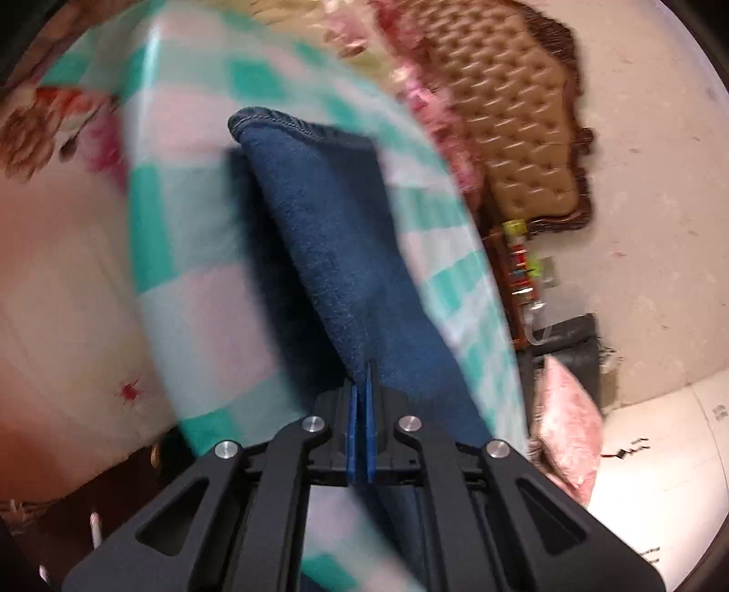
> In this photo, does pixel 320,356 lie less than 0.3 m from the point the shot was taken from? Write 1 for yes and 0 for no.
1
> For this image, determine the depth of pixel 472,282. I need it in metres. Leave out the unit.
0.455
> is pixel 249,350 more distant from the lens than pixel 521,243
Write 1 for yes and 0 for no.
0
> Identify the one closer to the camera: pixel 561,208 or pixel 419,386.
pixel 419,386
